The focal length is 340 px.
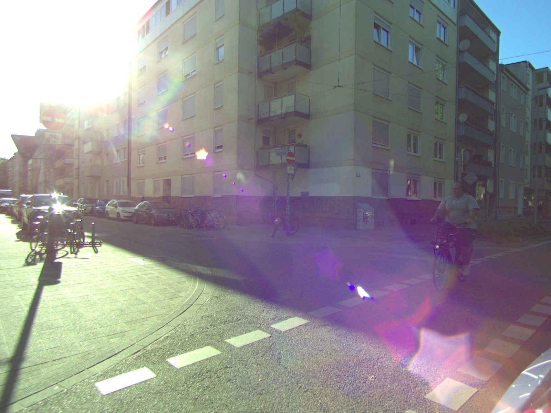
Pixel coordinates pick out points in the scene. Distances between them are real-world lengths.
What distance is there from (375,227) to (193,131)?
1374 cm

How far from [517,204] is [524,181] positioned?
4.28 m

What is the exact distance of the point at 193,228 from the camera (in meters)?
17.2

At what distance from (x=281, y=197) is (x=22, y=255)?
15038 mm

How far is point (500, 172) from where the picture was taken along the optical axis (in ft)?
110

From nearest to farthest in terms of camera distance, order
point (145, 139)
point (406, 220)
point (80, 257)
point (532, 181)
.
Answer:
point (80, 257) < point (406, 220) < point (145, 139) < point (532, 181)

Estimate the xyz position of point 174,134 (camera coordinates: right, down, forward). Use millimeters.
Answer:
(-7760, -5292, 25797)

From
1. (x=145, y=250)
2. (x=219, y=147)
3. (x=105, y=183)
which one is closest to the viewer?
(x=145, y=250)

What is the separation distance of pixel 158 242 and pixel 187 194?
43.8 ft

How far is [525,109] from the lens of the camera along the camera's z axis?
39592 mm

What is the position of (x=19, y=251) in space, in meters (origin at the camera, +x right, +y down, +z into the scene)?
(-6.79, 1.15, 8.75)

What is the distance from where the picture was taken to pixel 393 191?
66.4 feet

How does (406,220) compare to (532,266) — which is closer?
(532,266)

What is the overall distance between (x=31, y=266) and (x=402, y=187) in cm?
1907

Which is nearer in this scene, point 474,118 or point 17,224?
point 17,224

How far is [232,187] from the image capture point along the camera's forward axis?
20.3 metres

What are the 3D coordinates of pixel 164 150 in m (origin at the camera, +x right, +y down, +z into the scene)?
(-9.02, -4.34, 27.25)

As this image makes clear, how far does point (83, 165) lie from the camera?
151 feet

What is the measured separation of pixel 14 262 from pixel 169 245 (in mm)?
4145

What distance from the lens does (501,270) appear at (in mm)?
7814

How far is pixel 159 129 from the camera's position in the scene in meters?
27.7

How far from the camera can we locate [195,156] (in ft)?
77.1

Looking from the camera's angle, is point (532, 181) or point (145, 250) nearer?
point (145, 250)
